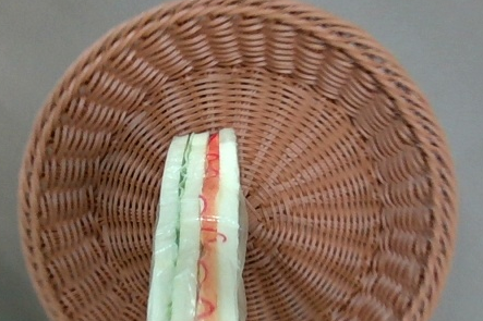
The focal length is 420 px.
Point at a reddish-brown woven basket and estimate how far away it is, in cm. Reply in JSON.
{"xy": [354, 137], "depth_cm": 31.0}
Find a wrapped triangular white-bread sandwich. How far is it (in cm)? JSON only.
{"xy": [198, 249], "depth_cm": 24.0}
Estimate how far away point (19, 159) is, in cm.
33.6
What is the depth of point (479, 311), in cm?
33.9
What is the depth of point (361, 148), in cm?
31.2
